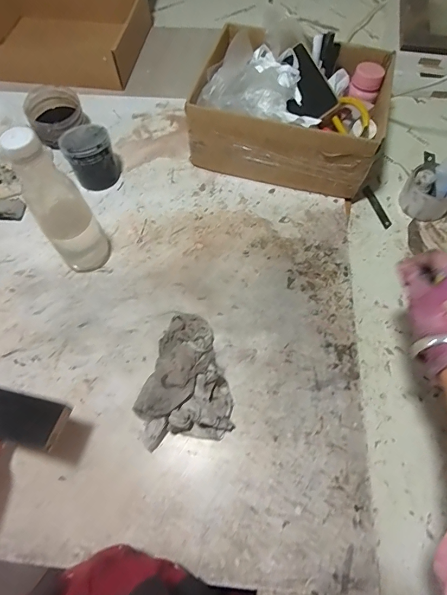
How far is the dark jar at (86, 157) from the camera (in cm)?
63.8
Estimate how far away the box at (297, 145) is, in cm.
64.1
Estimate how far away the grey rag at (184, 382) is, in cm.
47.1
